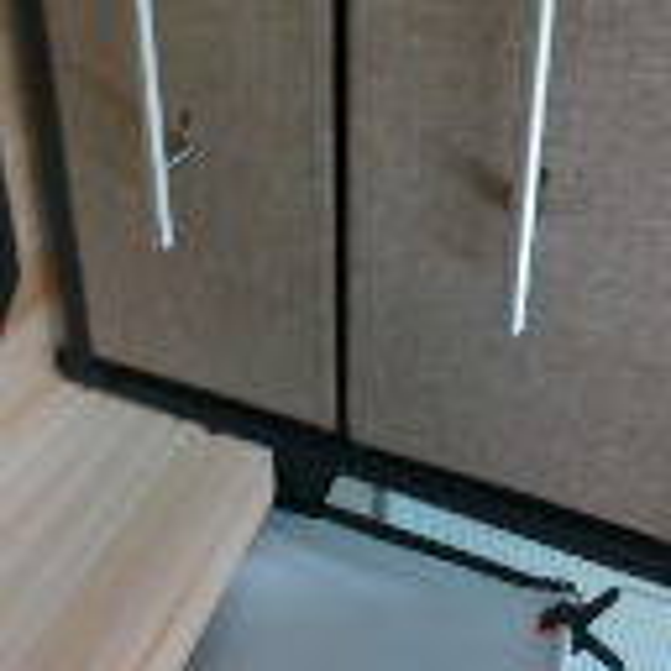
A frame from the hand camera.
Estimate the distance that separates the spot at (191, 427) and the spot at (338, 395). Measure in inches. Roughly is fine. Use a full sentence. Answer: A string stretched from the spot at (191, 427) to the spot at (338, 395) would measure 13 inches.
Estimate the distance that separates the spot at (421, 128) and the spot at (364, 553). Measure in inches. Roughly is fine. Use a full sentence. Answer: A string stretched from the spot at (421, 128) to the spot at (364, 553) would measure 24 inches.
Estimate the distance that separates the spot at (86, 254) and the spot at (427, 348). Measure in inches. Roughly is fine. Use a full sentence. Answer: A string stretched from the spot at (86, 254) to the spot at (427, 348) would measure 10 inches.
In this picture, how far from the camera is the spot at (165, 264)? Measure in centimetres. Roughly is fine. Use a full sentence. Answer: The camera is separated from the spot at (165, 264) by 43 centimetres.
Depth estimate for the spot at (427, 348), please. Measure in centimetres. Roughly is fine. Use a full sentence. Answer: The spot at (427, 348) has a depth from the camera of 36 centimetres.
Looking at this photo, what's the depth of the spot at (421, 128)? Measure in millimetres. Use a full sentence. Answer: The spot at (421, 128) lies at roughly 325 millimetres from the camera.
